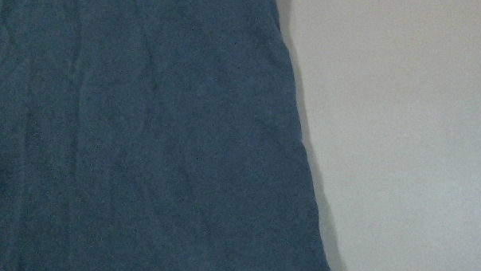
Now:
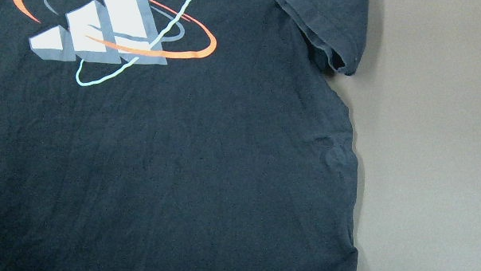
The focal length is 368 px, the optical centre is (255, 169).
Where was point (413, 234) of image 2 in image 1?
[370, 35]
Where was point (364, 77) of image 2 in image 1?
out of view
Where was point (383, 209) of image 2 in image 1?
[322, 10]
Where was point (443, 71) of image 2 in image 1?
out of view
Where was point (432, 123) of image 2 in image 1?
out of view
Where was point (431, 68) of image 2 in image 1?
out of view
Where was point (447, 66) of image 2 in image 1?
out of view
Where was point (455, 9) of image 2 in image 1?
out of view
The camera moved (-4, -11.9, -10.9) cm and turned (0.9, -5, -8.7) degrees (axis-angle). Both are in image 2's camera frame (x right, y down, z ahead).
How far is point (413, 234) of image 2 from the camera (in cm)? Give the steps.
Match in image 1: (370, 35)
Lens distortion: small
Without the rotation = (370, 35) rotated by (-0.9, 5, 8.7) degrees = (425, 59)
Parallax in y = 59 − 234 = -175 px
Pixels from centre = 59 − 169 = -110 px
Depth = (focal length × move down − pixels from centre × move ahead) ÷ parallax = (368 × (-11.9) − (-110) × (-10.9)) ÷ (-175) = (-4379.2 − 1199) ÷ (-175) = -5578.2 ÷ (-175) = 31.9 cm
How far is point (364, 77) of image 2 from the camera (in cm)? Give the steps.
Match in image 1: out of view, so can't triangulate
Depth ≈ 36.2 cm
